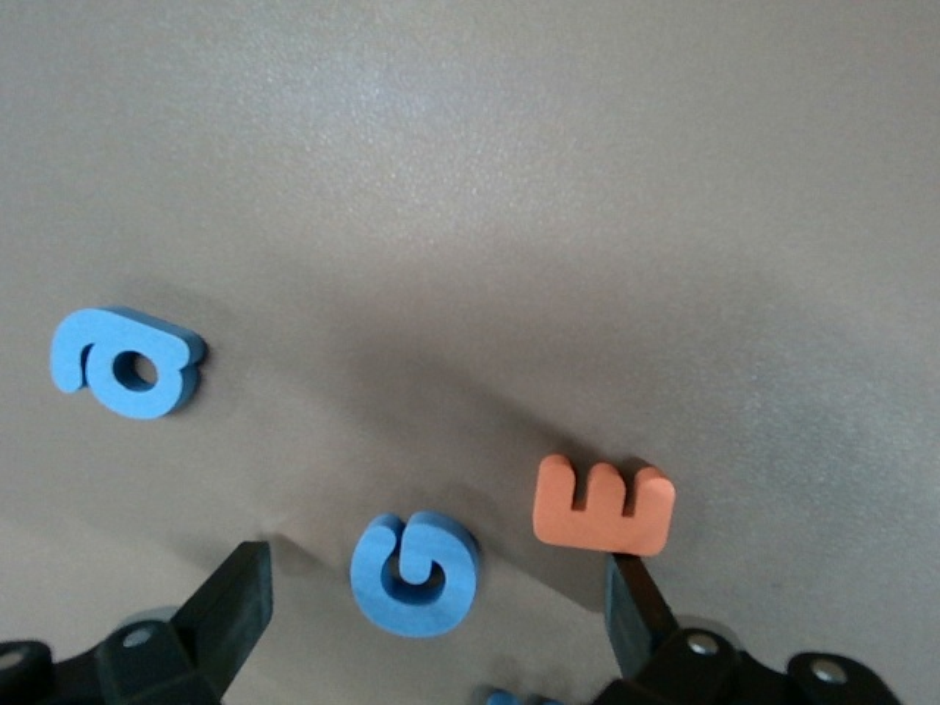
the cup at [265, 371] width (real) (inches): not visible
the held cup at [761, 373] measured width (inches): not found
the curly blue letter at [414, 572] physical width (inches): 1.3
